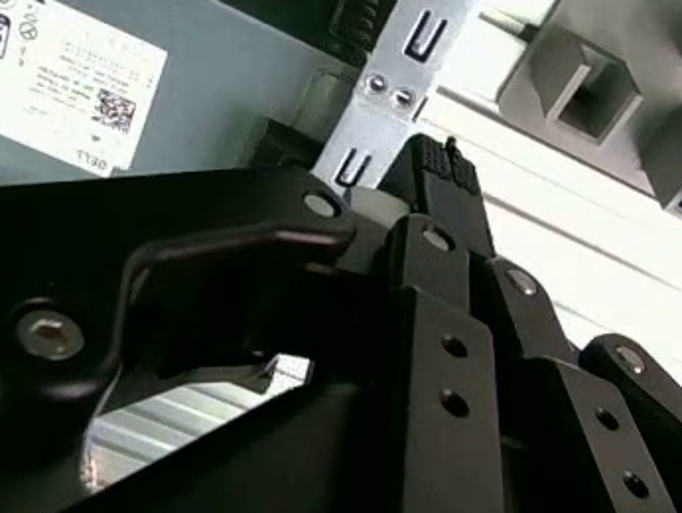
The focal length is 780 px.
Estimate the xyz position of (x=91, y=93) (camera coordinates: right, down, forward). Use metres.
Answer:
(-0.064, -0.042, 0.205)

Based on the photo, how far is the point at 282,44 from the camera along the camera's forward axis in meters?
0.192

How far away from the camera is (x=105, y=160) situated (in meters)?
0.215

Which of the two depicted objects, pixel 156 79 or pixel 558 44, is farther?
pixel 558 44

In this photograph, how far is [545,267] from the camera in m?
0.410

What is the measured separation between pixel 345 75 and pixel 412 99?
2.3 cm

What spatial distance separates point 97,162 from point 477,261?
128 millimetres

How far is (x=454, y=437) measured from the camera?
0.080m

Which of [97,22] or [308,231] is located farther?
[97,22]

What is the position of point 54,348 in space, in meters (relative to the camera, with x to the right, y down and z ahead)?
(-0.026, 0.008, 0.072)

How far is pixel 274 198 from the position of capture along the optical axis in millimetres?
110

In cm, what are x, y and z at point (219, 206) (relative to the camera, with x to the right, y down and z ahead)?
(-1.6, -0.7, 10.3)

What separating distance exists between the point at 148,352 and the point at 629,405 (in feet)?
0.221

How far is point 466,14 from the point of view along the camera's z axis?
168 mm

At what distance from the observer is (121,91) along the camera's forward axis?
0.203 meters

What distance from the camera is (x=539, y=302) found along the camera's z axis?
0.124m

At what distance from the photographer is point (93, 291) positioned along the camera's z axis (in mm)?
80

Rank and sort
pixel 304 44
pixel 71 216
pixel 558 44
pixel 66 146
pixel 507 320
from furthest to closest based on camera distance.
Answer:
pixel 558 44, pixel 66 146, pixel 304 44, pixel 507 320, pixel 71 216

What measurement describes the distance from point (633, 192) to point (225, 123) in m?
0.248

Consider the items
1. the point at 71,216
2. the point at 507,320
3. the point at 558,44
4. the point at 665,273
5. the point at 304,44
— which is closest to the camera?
the point at 71,216

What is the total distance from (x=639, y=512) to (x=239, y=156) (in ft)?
0.501

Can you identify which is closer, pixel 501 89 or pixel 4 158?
pixel 4 158

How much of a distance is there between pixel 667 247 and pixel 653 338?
6.1cm
